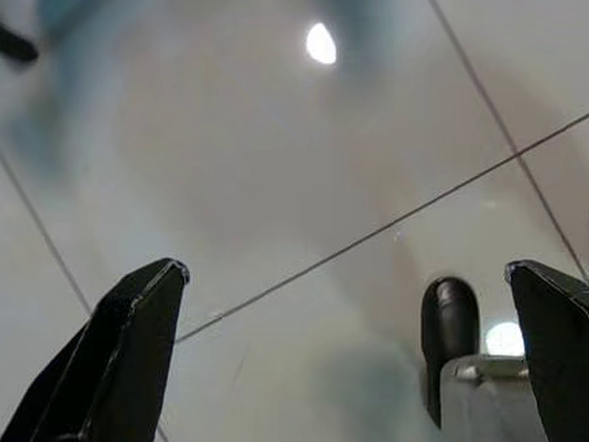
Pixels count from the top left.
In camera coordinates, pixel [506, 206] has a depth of 66.4 centimetres.
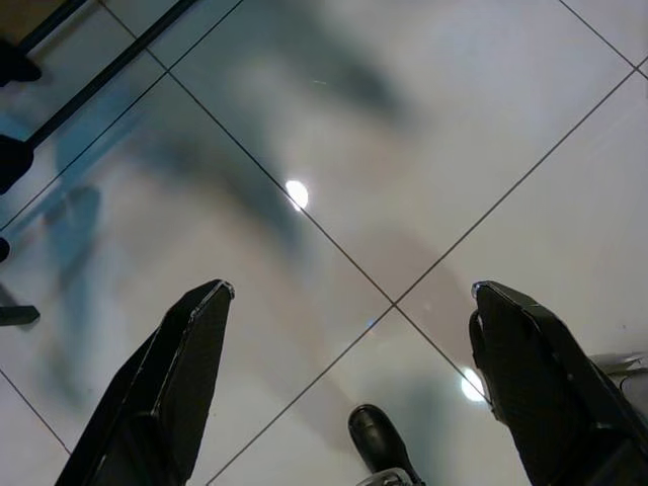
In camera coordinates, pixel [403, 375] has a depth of 68.2 centimetres.
